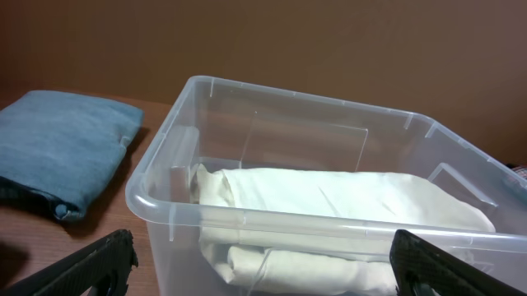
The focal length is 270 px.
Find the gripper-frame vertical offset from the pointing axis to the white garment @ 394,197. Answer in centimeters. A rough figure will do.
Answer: 14 down
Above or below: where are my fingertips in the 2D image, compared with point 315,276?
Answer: above
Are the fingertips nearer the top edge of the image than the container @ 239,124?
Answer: no
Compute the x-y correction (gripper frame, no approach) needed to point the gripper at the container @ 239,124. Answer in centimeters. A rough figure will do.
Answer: 4 left, 8 down
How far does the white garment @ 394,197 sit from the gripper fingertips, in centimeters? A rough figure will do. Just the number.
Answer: 31
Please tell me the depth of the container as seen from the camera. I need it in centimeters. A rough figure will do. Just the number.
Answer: 41
